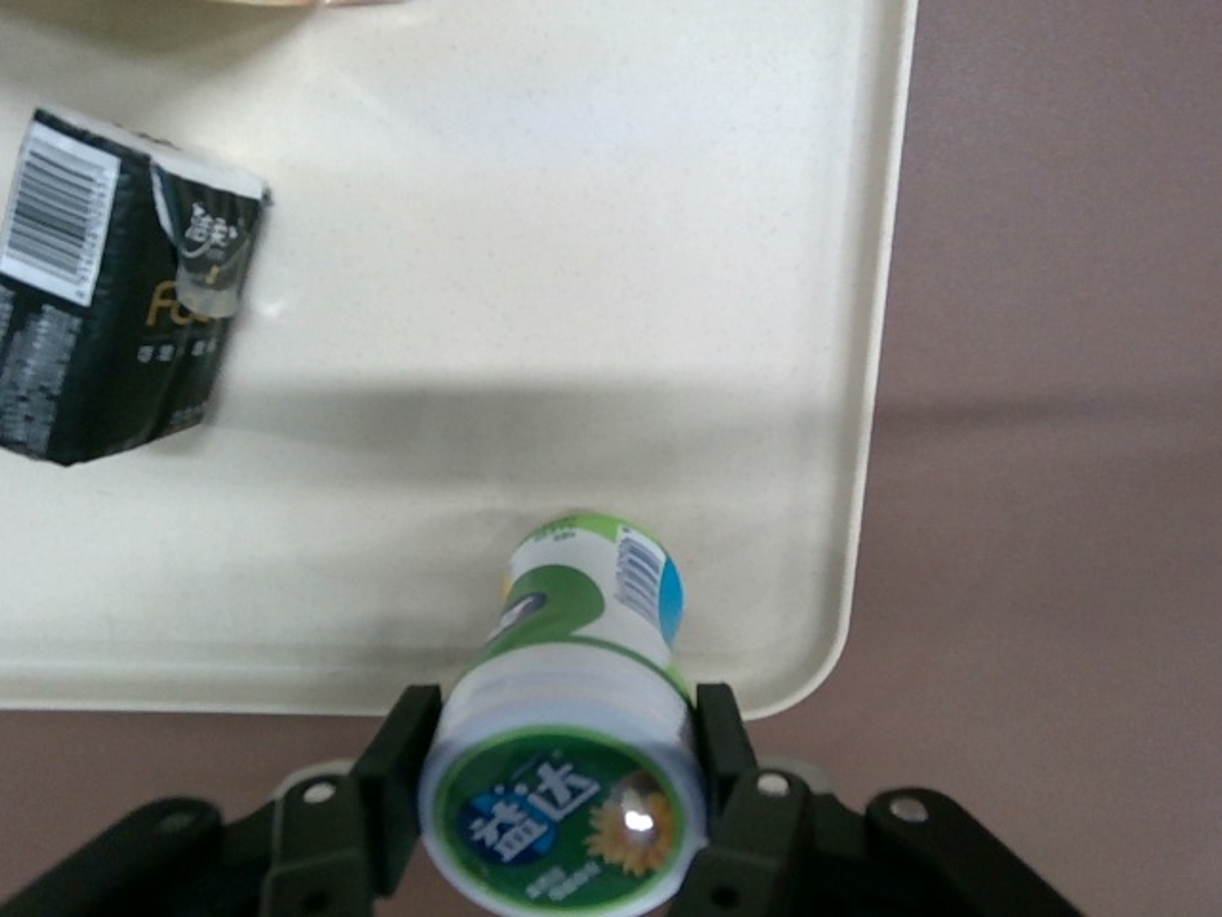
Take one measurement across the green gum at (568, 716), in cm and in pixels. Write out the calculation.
Physical size ≈ 4.6 cm
Edge pixels: (442, 716), (690, 716)
Apparent size = 690 − 442 = 248 px
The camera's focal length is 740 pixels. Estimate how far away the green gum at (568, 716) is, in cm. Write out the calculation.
Depth = focal length × physical size ÷ apparent size = 740 × 4.6 ÷ 248 = 13.7 cm
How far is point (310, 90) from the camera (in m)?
0.194
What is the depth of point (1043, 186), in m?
0.202
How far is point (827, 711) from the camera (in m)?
0.244
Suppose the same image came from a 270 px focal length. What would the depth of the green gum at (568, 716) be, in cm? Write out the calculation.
Depth = focal length × physical size ÷ apparent size = 270 × 4.6 ÷ 248 = 5.0 cm
